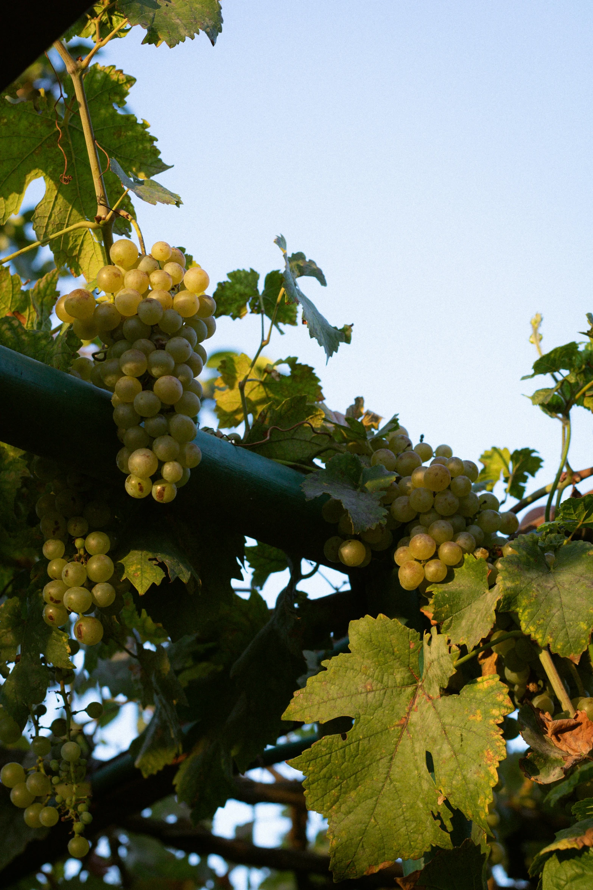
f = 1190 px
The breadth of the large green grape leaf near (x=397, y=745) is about 5.3 inches.
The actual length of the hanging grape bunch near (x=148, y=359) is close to 6.1 inches.
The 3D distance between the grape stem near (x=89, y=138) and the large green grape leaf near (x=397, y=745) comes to 16.5 inches.
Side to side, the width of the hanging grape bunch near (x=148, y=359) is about 3.1 inches.
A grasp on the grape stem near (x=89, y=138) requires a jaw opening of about 0.2 inches.
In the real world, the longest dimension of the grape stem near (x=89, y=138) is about 5.7 inches.
